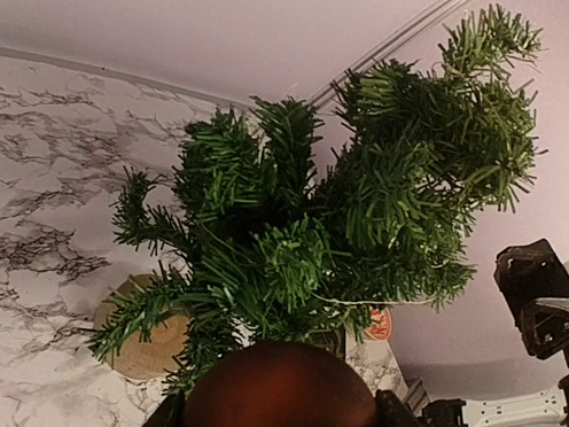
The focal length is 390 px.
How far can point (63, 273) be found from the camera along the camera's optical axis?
36.8 cm

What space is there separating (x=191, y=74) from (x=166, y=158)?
224mm

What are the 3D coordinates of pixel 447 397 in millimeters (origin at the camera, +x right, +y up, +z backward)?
(380, -426, -775)

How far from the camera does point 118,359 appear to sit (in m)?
0.338

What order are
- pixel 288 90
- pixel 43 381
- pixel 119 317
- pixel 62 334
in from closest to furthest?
pixel 119 317, pixel 43 381, pixel 62 334, pixel 288 90

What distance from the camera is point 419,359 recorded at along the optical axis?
32.24 inches

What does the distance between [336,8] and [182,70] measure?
326mm

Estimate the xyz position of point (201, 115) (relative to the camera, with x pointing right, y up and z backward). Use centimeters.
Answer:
(-15.6, 18.4, -69.9)

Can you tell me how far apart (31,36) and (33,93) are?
0.356 feet

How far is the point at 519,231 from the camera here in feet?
2.298

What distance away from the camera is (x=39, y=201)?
382 mm

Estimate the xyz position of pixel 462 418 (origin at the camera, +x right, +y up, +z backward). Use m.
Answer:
(0.303, -0.345, -0.545)

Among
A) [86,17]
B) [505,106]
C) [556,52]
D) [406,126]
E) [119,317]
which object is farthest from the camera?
[556,52]

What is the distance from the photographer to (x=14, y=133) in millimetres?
389

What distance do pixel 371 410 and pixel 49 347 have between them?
1.167 feet

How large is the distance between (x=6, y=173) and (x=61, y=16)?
0.855 ft

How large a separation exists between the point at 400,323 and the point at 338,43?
64.9 centimetres

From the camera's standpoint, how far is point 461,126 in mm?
178

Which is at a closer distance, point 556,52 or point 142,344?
point 142,344

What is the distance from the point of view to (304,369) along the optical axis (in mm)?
81

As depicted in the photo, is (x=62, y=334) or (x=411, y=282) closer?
(x=411, y=282)

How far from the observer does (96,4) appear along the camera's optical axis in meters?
0.465

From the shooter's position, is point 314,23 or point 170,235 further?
point 314,23
